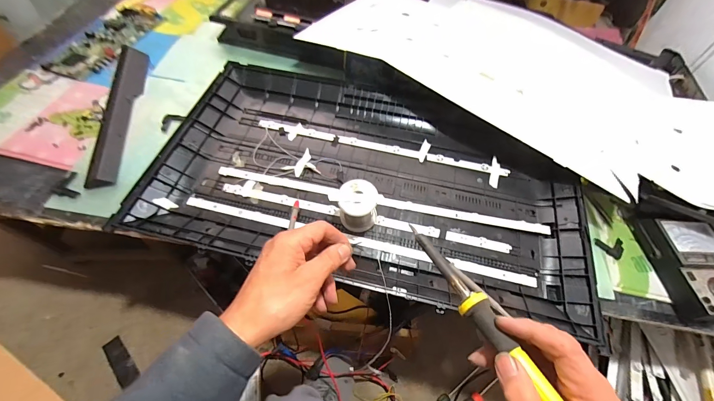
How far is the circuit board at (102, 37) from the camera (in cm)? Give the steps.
Edge pixels: (61, 76), (152, 7)
Physical span ≈ 27.4 cm
Span in the image = √((152 − 61)² + (76 − 7)²) = 114 px
Focal length ≈ 310 px
Distance = focal length × physical span ÷ span in the image = 310 × 27.4 ÷ 114 = 74.5 cm
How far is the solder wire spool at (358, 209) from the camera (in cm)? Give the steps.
Edge pixels: (358, 179), (358, 233)
Physical span ≈ 8.7 cm
Span in the image = 233 − 179 = 54 px
Distance = focal length × physical span ÷ span in the image = 310 × 8.7 ÷ 54 = 49.9 cm
